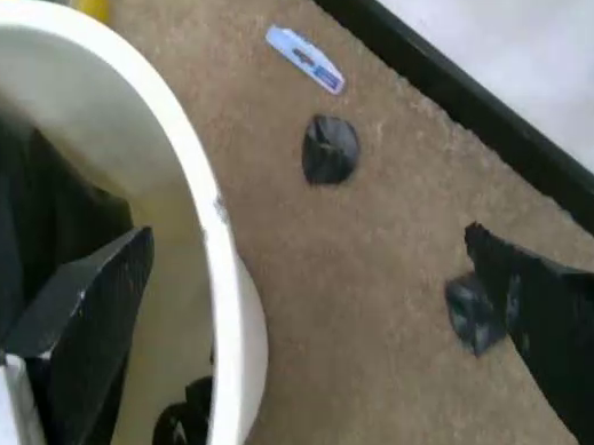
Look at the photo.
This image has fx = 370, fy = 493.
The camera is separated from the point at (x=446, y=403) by 38.3 centimeters.
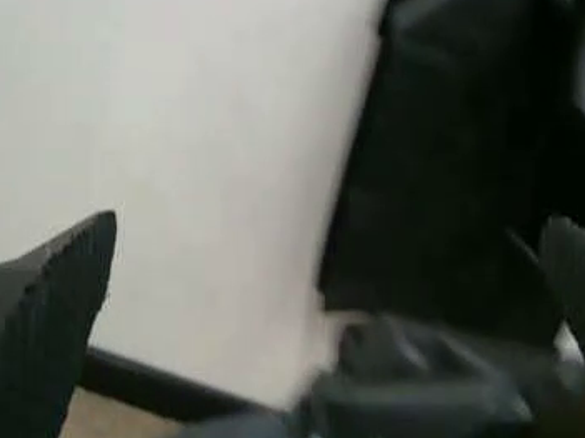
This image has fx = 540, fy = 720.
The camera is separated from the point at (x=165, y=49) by 53.7 centimeters.
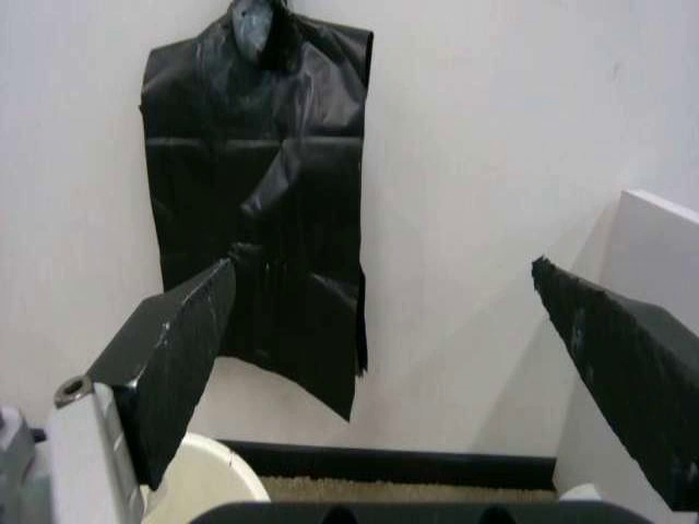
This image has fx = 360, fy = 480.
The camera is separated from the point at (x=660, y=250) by 41.8 centimeters.
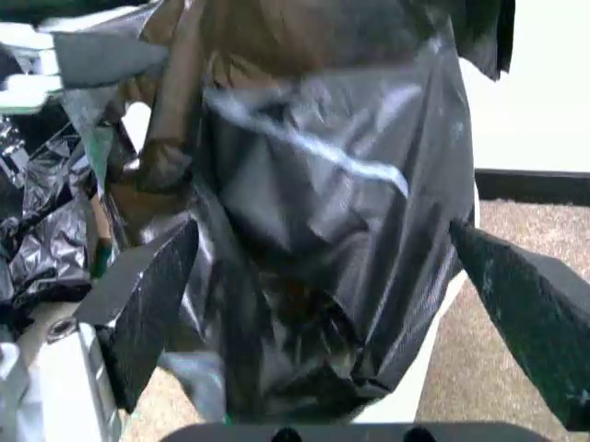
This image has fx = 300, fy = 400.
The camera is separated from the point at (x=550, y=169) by 52.1 centimeters.
